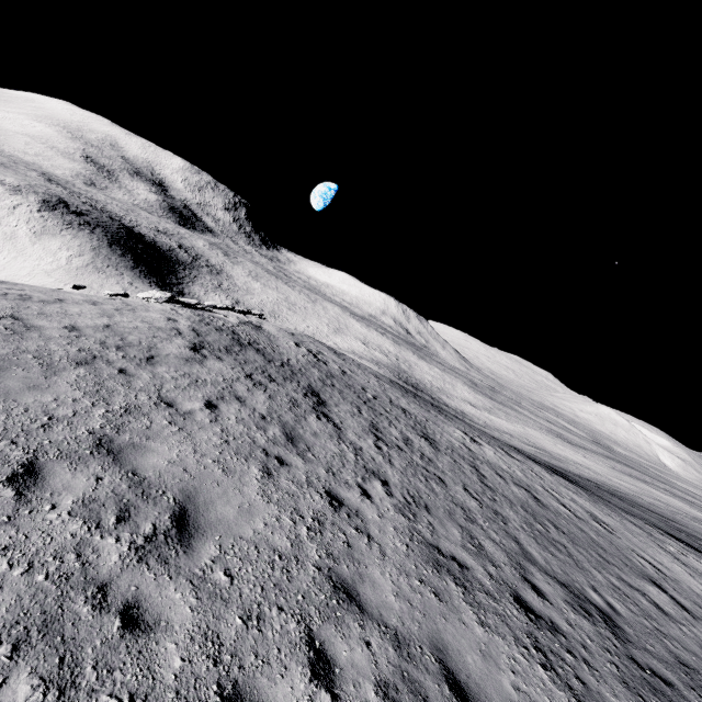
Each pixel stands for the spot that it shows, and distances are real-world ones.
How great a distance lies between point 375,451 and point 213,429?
505cm

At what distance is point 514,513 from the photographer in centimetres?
1120

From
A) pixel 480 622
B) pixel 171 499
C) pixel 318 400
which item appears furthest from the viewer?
pixel 318 400

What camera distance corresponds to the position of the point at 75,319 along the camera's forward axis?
9.46 m

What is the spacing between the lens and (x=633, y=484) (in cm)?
5247

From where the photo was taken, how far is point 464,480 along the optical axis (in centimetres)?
1190

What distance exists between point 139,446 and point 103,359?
3447 millimetres

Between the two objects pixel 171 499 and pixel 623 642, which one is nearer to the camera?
pixel 171 499

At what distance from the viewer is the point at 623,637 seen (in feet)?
23.9

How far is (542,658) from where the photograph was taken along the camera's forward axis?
555 centimetres

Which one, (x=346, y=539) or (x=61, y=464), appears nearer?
(x=61, y=464)

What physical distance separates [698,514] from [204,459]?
66.5 m

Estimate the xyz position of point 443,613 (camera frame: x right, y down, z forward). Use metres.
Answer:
(1.44, 4.08, 5.46)

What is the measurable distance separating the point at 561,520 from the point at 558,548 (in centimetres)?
319

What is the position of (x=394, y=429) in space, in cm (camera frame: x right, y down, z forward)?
(170, 307, 1376)

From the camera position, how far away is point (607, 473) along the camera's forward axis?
54.4 metres

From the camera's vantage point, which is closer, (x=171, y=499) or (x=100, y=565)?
(x=100, y=565)

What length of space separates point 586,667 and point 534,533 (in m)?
4.81

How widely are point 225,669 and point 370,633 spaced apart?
192cm

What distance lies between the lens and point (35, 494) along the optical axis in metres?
4.13

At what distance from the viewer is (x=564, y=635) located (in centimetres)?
639

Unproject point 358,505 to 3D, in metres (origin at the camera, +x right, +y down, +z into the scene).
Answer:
(0.15, 3.19, 7.26)

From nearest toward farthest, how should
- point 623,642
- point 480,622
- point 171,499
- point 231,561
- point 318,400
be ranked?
point 231,561, point 171,499, point 480,622, point 623,642, point 318,400
